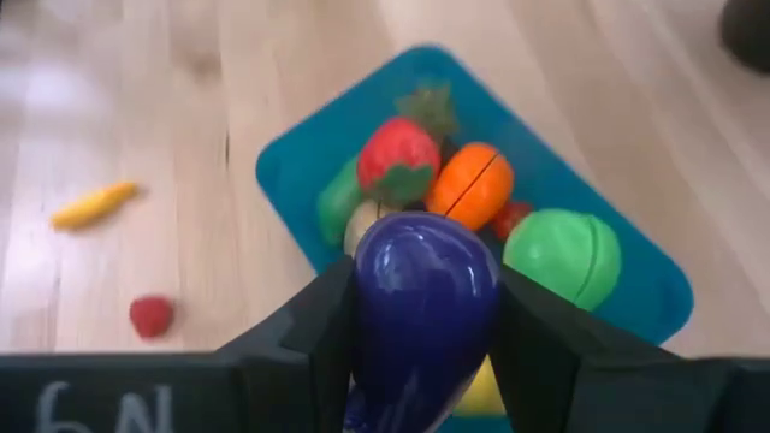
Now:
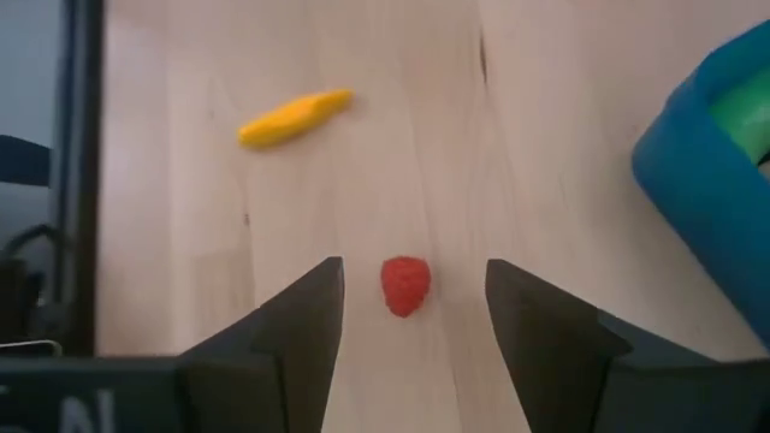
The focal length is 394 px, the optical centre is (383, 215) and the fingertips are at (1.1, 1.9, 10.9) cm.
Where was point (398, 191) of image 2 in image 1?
[163, 253]
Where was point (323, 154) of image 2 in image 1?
[116, 230]
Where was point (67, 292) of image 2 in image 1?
out of view
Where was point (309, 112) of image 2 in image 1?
[104, 201]
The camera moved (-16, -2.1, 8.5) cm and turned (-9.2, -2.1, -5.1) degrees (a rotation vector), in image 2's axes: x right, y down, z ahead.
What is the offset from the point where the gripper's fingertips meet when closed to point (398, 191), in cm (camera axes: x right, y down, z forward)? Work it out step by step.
Match in image 1: (163, 253)
Lens distortion: small
Without the rotation = (163, 253) rotated by (9.2, 2.1, 5.1) degrees = (182, 171)
Parallax in x = 182 - 398 = -216 px
Pixels from centre = 182 - 383 = -201 px
Depth = (focal length * move right - pixels from centre * move ahead) / parallax = (394 * (-16) - (-201) * 8.5) / (-216) = (-6304 - (-1708.5)) / (-216) = -4595.5 / (-216) = 21.3 cm
Right of the camera = (x - centre x) * depth / focal length = (398 - 383) * 21.3 / 394 = 0.8 cm
Down from the camera = (y - centre y) * depth / focal length = (191 - 215) * 21.3 / 394 = -1.3 cm
Offset = (right, down, depth) - fingertips = (0.8, -1.3, 21.3) - (1.1, 1.9, 10.9) = (-0.3, -3.2, 10.4) cm
Between the fingers? no
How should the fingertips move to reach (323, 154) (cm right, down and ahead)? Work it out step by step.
Match in image 1: (116, 230)
Lens distortion: small
Without the rotation = (116, 230) rotated by (9.2, 2.1, 5.1) degrees = (136, 144)
Parallax in x = 136 - 323 = -187 px
Pixels from centre = 136 - 383 = -247 px
Depth = (focal length * move right - pixels from centre * move ahead) / parallax = (394 * (-16) - (-247) * 8.5) / (-187) = (-6304 - (-2099.5)) / (-187) = -4204.5 / (-187) = 22.5 cm
Right of the camera = (x - centre x) * depth / focal length = (323 - 383) * 22.5 / 394 = -3.4 cm
Down from the camera = (y - centre y) * depth / focal length = (154 - 215) * 22.5 / 394 = -3.5 cm
Offset = (right, down, depth) - fingertips = (-3.4, -3.5, 22.5) - (1.1, 1.9, 10.9) = (-4.5, -5.4, 11.6) cm
Between the fingers? no
